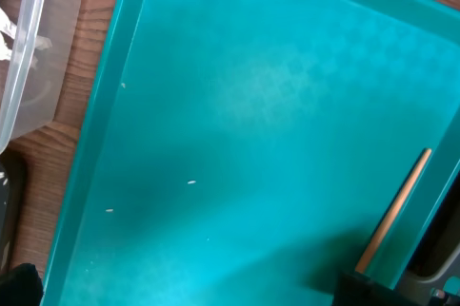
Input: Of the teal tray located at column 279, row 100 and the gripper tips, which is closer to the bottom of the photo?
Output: the gripper tips
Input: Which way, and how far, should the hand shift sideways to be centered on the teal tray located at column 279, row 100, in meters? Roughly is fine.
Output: right by 0.07
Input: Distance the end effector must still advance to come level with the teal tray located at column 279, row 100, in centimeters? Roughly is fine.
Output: 18
